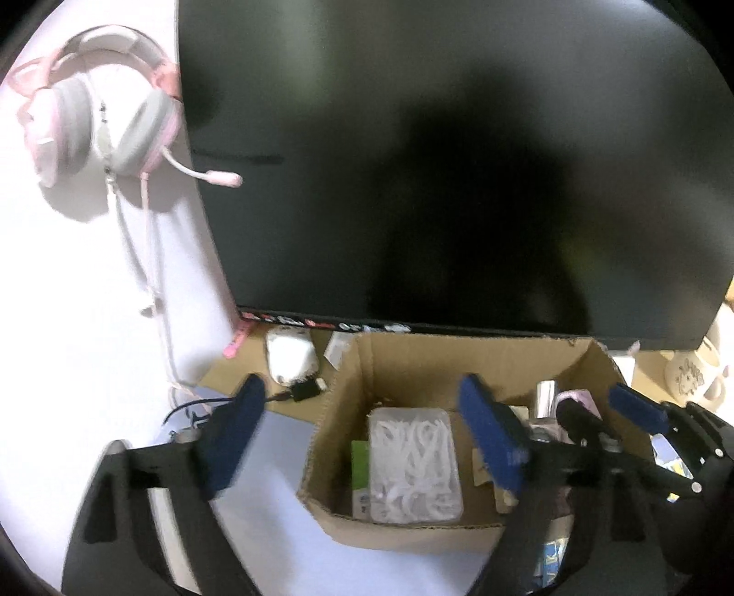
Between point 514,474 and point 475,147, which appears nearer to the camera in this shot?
point 514,474

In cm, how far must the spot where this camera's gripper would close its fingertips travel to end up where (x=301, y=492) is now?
7.0

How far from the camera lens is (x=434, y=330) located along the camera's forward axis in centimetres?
24.2

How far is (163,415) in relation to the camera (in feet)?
0.923

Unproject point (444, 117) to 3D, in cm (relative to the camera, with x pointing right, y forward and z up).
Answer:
(4.9, 14.1, 11.2)

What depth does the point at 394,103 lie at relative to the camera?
14.2 centimetres

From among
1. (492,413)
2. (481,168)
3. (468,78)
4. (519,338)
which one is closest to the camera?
(492,413)

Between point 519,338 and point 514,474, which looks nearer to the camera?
point 514,474

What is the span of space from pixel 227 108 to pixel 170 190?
0.194 meters

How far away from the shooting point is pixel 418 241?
197 mm

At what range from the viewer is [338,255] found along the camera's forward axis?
0.719 feet

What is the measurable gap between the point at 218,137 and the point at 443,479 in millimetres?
290

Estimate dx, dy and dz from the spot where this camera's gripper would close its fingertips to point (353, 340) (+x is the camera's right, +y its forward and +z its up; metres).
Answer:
(-0.008, 0.097, 0.003)

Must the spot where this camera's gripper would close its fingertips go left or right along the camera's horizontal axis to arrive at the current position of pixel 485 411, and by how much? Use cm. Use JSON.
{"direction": "right", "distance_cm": 4.4}

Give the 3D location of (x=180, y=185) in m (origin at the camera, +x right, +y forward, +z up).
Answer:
(-0.245, 0.298, 0.155)

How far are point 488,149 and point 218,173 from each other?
17.7cm

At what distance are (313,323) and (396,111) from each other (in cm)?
19.8

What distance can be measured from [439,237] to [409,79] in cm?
11.0

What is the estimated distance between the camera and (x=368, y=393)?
0.899 feet

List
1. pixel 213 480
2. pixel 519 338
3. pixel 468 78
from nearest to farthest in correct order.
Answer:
pixel 213 480 < pixel 468 78 < pixel 519 338

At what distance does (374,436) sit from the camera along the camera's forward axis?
17.0 centimetres

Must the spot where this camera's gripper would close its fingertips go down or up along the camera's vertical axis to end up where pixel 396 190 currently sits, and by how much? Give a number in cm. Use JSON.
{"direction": "up", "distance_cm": 10.9}

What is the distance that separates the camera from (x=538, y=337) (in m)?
0.208

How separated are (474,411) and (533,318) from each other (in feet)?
0.508

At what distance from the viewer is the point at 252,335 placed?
0.413 m

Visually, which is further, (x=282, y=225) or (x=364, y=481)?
(x=282, y=225)

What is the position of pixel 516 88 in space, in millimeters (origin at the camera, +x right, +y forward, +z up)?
(92, 115, 128)
